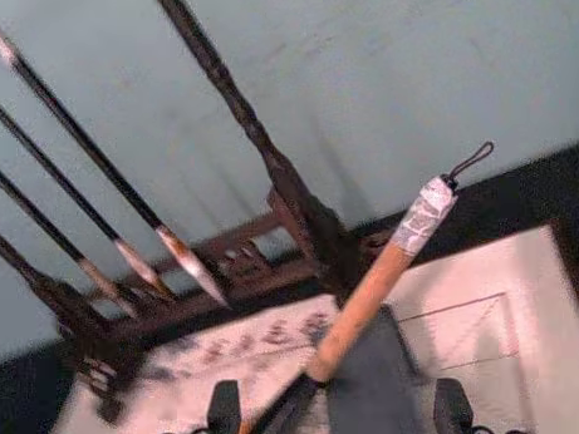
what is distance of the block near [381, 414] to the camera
0.220m
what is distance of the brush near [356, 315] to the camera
0.224m
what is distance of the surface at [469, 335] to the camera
0.304m
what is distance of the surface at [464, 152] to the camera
0.427m
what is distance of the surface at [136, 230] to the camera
0.557m
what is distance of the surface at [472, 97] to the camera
0.398m
